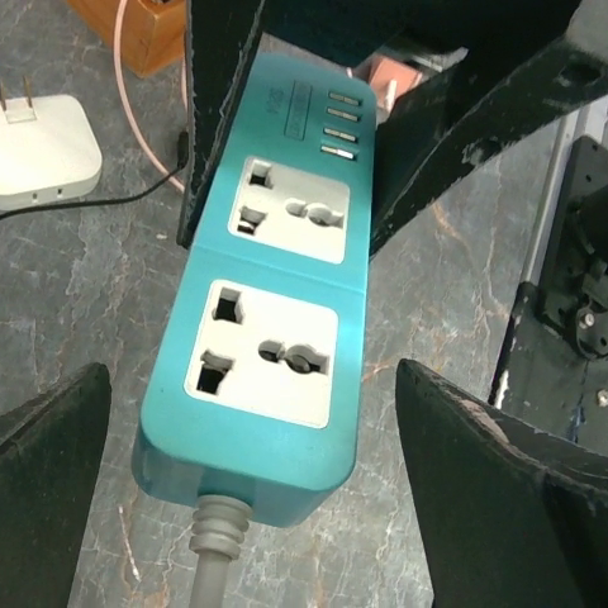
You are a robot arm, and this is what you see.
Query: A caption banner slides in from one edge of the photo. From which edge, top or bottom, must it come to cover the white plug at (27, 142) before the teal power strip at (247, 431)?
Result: Top
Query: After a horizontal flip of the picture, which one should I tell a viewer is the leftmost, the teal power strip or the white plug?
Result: The teal power strip
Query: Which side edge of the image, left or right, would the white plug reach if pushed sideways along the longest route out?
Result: Right
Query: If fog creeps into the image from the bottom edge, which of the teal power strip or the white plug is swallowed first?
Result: The teal power strip
